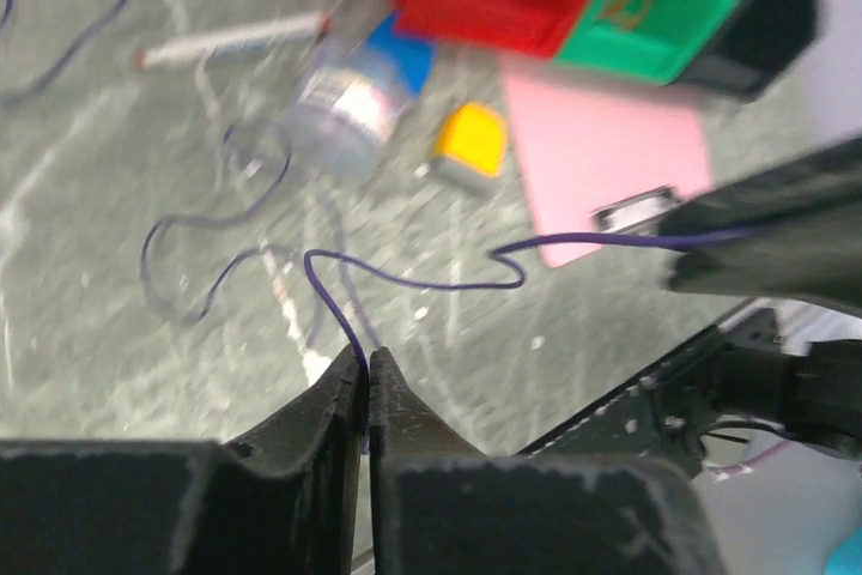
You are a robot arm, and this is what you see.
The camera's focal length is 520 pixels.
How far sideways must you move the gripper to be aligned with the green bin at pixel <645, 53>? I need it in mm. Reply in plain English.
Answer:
The side-to-side move that centers the gripper on the green bin at pixel <645, 53> is 191 millimeters right.
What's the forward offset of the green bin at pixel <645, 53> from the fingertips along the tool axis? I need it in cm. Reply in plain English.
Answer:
Measured along the approach axis, the fingertips are short of the green bin at pixel <645, 53> by 29.2 centimeters.
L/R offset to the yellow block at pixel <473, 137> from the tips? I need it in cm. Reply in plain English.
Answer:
To line the gripper up with the yellow block at pixel <473, 137>, it needs to move 5.9 centimeters right.
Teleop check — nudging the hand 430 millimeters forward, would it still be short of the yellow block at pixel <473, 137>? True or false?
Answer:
False
